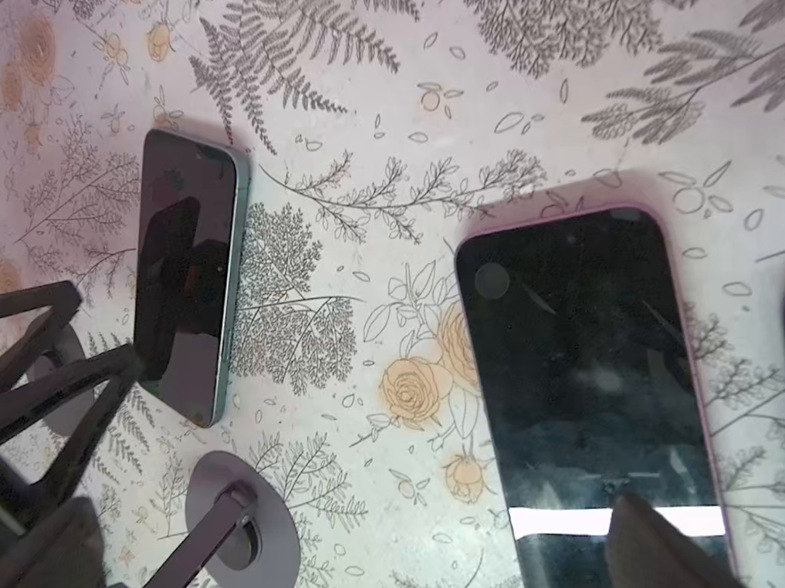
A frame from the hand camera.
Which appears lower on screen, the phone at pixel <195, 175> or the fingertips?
the fingertips
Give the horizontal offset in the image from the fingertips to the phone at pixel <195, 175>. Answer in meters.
left: 0.083 m
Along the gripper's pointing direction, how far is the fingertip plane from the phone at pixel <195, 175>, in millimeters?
187 mm
